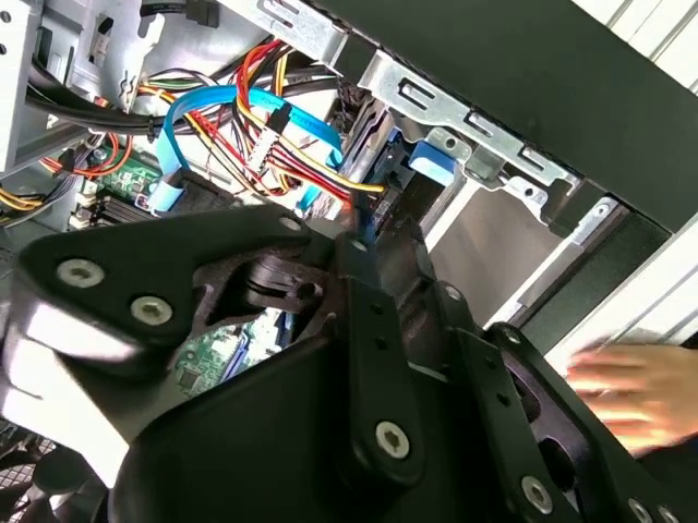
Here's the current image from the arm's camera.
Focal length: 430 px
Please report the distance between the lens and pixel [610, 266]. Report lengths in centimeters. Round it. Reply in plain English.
The depth of pixel [610, 266] is 16 cm.
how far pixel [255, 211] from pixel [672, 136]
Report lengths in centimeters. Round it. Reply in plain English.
The straight-line distance between pixel [255, 211] and pixel [672, 136] is 13 cm.
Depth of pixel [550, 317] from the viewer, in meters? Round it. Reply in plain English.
The range from the camera to pixel [550, 317] is 0.17 m.
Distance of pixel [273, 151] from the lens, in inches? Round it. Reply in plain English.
From where the picture was taken, pixel [273, 151] is about 6 in away.
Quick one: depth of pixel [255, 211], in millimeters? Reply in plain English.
The estimated depth of pixel [255, 211] from the camera is 108 mm.
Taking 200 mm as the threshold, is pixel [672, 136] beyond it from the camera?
no
